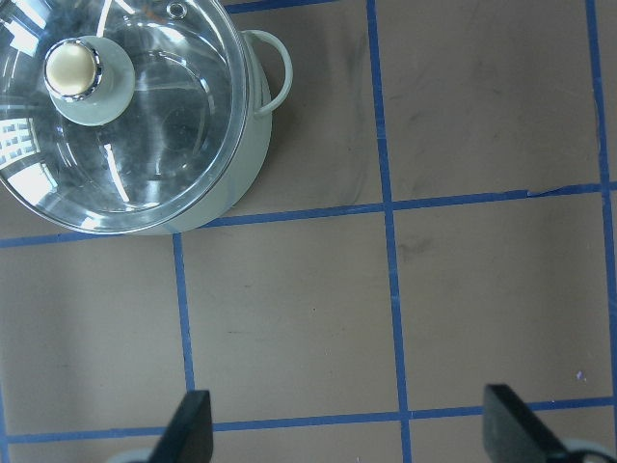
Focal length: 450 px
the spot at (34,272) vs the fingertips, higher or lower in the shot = higher
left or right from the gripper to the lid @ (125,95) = left
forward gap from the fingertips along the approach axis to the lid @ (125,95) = 197 millimetres
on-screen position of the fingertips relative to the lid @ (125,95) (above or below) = below
